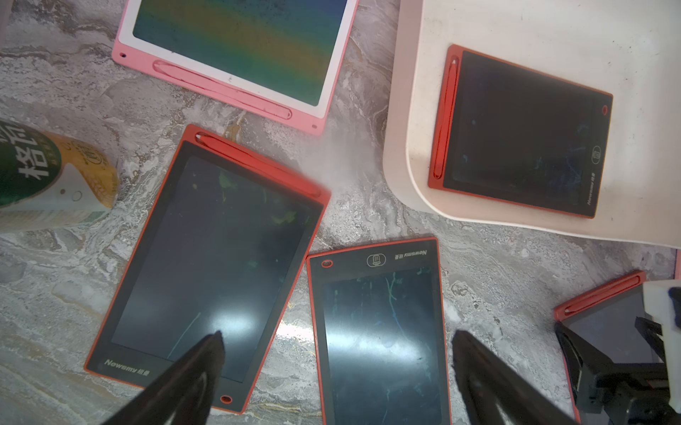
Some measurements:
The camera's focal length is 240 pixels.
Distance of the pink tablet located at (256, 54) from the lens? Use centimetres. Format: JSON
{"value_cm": 22.3}
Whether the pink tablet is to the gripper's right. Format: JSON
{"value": false}
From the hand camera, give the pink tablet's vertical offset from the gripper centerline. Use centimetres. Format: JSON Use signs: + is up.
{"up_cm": 10.8}
